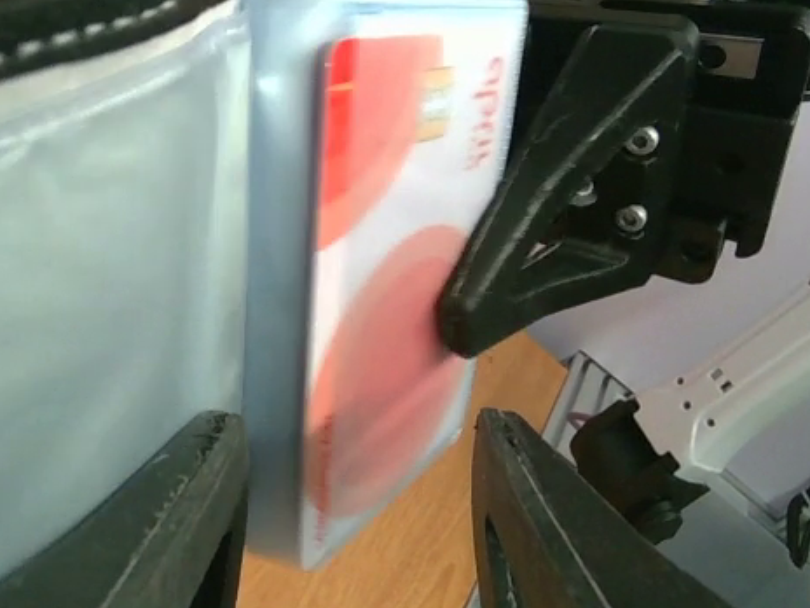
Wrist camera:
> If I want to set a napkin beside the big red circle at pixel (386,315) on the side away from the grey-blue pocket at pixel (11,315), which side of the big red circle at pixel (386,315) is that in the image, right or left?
Right
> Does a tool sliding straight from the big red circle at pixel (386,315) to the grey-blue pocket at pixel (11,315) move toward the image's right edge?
No
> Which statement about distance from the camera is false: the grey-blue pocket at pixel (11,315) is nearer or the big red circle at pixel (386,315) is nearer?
The big red circle is nearer
